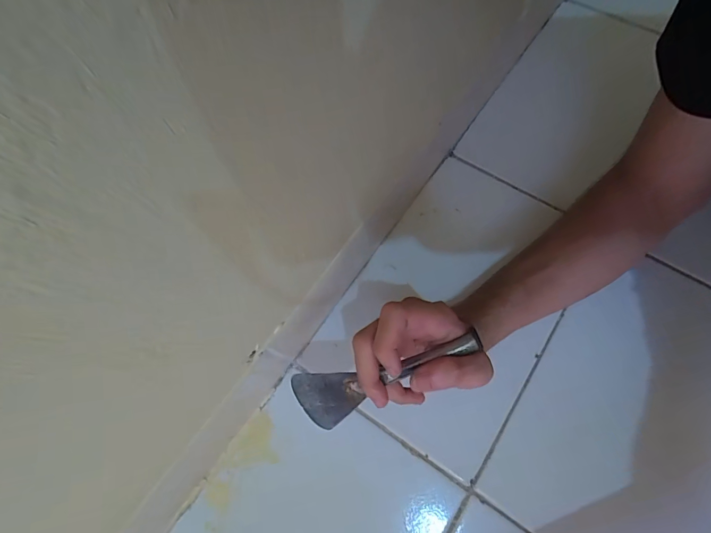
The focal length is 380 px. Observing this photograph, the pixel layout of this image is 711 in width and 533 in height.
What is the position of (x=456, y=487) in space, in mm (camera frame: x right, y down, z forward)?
(91, 200, 339)

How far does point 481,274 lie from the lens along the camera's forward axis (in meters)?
0.399

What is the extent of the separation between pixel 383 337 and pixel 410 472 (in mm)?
182

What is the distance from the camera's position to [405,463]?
13.73 inches

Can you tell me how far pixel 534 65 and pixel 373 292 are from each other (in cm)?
35.7

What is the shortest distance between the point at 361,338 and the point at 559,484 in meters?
0.249

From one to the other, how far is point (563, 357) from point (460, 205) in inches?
7.59

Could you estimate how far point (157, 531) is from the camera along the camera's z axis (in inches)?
13.21

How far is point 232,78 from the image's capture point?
0.313 metres

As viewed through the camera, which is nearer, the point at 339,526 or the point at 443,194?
the point at 339,526

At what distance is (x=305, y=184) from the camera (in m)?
0.418

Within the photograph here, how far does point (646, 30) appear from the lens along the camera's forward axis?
18.03 inches

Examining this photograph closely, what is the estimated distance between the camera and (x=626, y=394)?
362 millimetres

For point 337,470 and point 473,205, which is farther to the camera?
point 473,205

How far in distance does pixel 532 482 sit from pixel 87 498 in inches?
16.68

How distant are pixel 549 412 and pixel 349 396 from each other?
0.227 m

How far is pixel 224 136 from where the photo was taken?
36.2cm

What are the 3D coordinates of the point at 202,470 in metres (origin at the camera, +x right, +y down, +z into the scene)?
(-0.143, 0.191, 0.350)

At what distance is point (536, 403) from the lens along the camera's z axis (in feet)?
1.260

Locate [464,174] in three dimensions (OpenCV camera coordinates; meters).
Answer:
(0.126, -0.106, 0.434)
